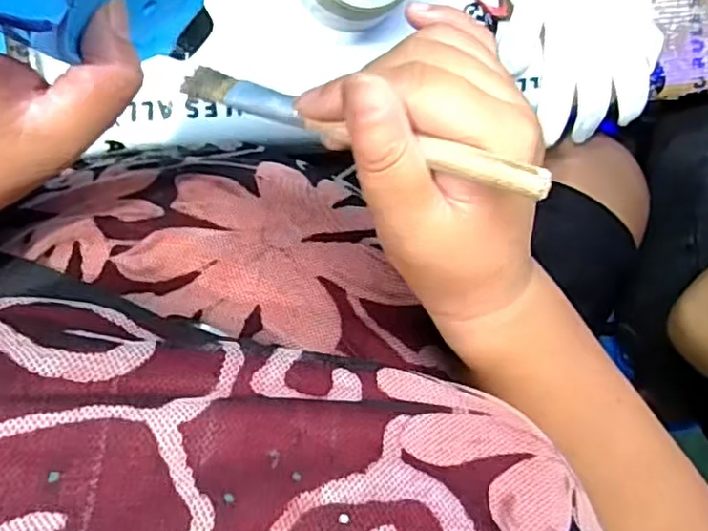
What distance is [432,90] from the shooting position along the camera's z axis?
0.21 metres

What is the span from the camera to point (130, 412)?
0.599 feet

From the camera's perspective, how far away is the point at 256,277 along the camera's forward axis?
28.5cm

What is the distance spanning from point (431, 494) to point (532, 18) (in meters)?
0.41

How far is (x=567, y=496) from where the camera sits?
9.21 inches

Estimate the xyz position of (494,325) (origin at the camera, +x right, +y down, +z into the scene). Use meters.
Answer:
(0.058, 0.024, 0.268)

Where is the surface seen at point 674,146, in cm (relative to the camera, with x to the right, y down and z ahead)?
(35.1, -13.0, 69.4)

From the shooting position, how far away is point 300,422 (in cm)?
20.5

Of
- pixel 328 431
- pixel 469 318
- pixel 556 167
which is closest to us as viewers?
pixel 328 431

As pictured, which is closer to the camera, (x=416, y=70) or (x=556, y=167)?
(x=416, y=70)

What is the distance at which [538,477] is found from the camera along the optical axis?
230 millimetres

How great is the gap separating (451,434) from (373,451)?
34 millimetres

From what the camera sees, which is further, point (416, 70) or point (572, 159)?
point (572, 159)

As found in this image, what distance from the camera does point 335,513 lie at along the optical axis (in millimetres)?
186

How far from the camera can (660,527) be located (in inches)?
11.79

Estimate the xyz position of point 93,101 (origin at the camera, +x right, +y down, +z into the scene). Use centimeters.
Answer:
(-8.9, -5.6, 22.0)

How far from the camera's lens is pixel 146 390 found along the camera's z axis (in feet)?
0.65

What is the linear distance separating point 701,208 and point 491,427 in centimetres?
52.5

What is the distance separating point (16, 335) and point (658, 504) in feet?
0.91

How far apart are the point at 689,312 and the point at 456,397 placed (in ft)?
1.05

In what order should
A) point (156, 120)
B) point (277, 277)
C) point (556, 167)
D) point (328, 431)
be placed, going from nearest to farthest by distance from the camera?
1. point (328, 431)
2. point (277, 277)
3. point (156, 120)
4. point (556, 167)

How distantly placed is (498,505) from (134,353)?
0.12m

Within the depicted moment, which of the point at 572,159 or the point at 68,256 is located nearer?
the point at 68,256
